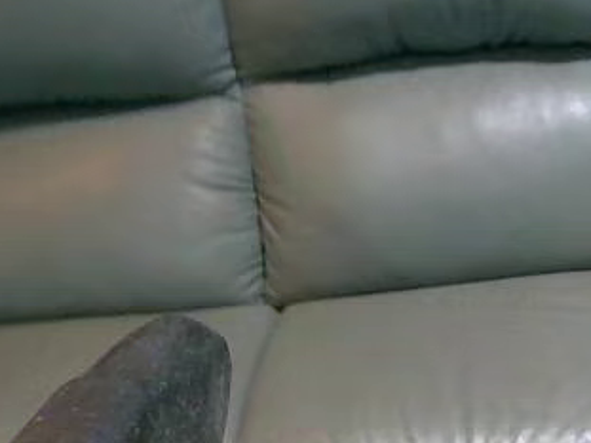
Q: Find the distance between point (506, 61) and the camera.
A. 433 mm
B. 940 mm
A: B
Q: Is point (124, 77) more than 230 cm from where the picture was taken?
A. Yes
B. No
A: B
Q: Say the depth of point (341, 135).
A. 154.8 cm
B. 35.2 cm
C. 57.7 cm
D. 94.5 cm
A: D
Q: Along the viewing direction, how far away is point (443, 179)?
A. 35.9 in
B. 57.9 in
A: A
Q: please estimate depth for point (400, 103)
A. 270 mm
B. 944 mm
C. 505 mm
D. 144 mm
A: B
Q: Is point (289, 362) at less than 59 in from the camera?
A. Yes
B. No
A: A
